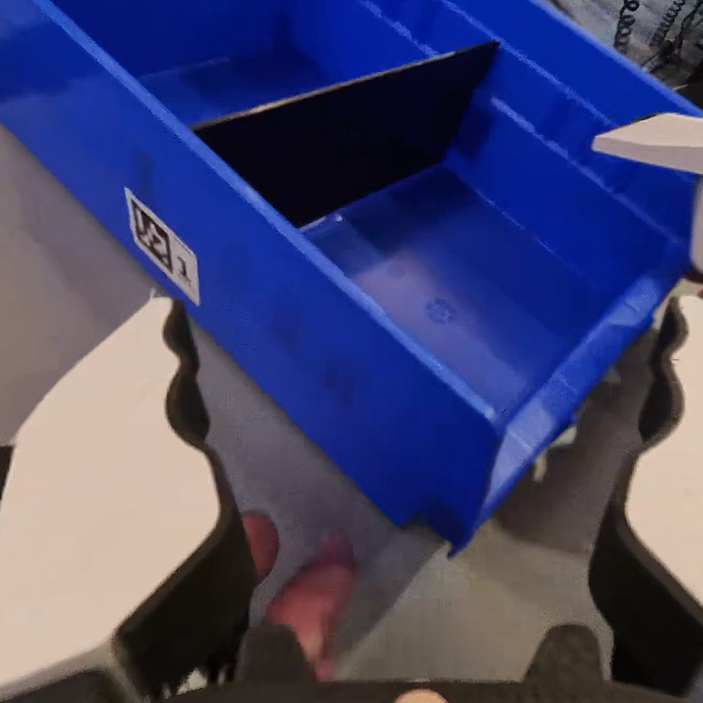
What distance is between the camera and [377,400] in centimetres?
15.9

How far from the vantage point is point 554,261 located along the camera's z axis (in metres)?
0.31

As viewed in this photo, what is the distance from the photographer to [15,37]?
199mm

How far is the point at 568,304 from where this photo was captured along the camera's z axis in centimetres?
29.5

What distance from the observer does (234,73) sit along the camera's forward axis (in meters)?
0.35

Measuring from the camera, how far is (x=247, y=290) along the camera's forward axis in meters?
0.18

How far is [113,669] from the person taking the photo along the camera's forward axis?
64 millimetres

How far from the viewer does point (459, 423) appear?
0.14 metres

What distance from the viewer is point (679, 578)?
0.06 meters
